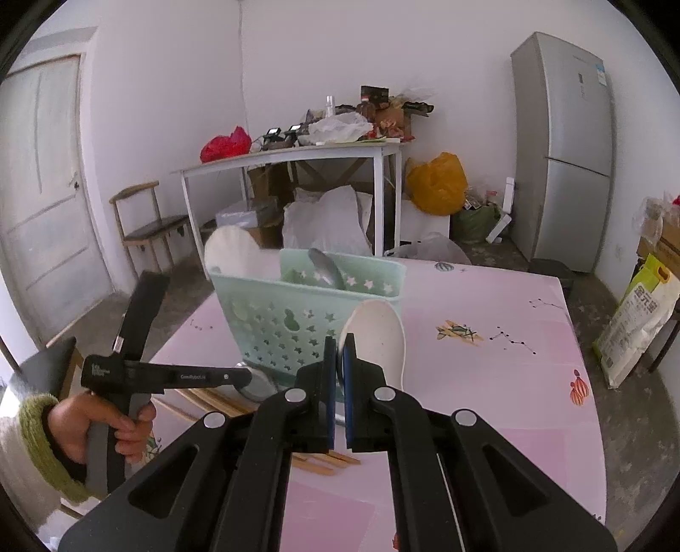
Looking at point (x=474, y=284) and point (x=262, y=341), the one further back is point (x=474, y=284).
In this image, the depth of point (x=397, y=204) is roughly 1.43 m.
The camera is separated from point (x=460, y=206) by 1.55 m.
The actual distance between point (x=474, y=284) and point (x=206, y=210) is close to 2.16 m.
